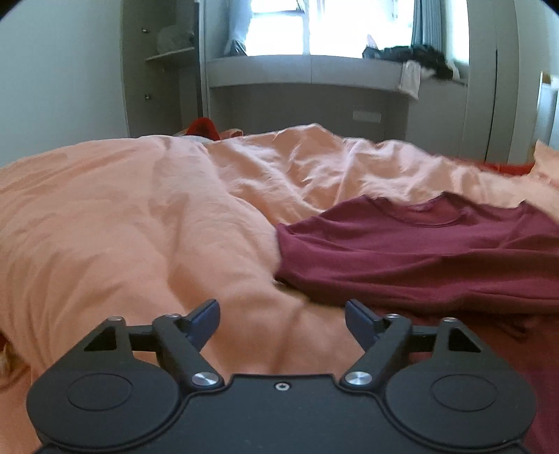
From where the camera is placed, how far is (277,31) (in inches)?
70.00

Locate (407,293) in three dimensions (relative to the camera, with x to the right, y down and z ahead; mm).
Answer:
(106, 44, 206)

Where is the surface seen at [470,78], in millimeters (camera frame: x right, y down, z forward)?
(1344, -1187, 1255)

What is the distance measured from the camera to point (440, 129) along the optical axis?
4.992 feet

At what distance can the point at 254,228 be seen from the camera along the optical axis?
0.321 meters

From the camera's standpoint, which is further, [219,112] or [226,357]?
[219,112]

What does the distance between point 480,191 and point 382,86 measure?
1.354 meters

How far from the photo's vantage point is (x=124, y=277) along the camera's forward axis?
0.186m

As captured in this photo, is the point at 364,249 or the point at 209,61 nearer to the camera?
the point at 364,249

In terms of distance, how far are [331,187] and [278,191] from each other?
0.094 m

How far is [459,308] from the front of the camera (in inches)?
7.32

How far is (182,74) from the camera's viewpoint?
1887mm

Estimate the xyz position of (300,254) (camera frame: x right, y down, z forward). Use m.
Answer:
(0.015, 0.012, 0.258)

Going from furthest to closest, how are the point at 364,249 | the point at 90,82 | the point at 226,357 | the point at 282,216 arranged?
1. the point at 90,82
2. the point at 282,216
3. the point at 364,249
4. the point at 226,357

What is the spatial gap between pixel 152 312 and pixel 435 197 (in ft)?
1.496

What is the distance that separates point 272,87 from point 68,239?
2189 millimetres

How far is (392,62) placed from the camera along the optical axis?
4.374ft

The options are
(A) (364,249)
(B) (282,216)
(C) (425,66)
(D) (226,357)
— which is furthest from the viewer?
(C) (425,66)

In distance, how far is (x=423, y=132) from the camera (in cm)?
155.7

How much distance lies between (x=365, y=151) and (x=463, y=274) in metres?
0.438

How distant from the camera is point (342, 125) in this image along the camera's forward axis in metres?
2.109

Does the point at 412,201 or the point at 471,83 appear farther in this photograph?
the point at 471,83

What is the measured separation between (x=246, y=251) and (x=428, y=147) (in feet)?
6.125
